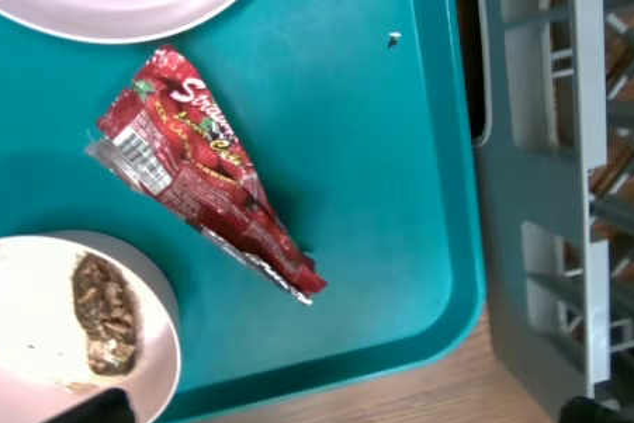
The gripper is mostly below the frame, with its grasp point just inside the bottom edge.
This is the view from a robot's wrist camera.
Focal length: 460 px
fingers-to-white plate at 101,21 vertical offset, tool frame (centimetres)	up 7.7
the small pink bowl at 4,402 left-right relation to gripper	left
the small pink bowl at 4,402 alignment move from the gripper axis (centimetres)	left 18.4, down 10.6
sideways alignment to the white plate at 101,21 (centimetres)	left 11.0
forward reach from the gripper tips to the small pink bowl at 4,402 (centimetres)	11.1
